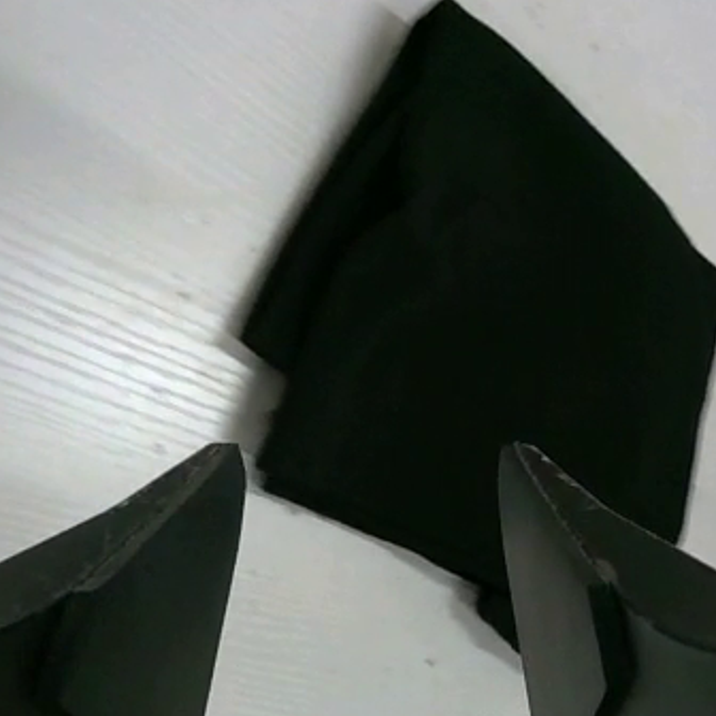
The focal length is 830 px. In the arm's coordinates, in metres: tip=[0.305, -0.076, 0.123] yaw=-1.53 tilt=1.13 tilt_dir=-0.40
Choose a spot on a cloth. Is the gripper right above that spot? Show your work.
Cloth: pixel (482, 286)
Going straight down, the gripper lands at: (112, 456)
Gap right in the image ≈ 0.137 m
Gap up in the image ≈ 0.061 m
Image right, in the arm's axes = (cos(yaw), sin(yaw)) = (cos(-1.53), sin(-1.53)) = (0.041, -0.999)
Image up, in the arm's axes = (-sin(yaw), cos(yaw)) = (0.999, 0.041)
Move = gap right × image right + gap up × image up = 0.137 × (0.041, -0.999) + 0.061 × (0.999, 0.041) = (0.067, -0.134) m
Target = tip + move = (0.305, -0.076) + (0.067, -0.134) = (0.372, -0.210) m
Distance to move = √(0.067² + (-0.134)²) = 0.150 m
Lined up (within 0.02 m)? 0.150 ≥ 0.02, so no
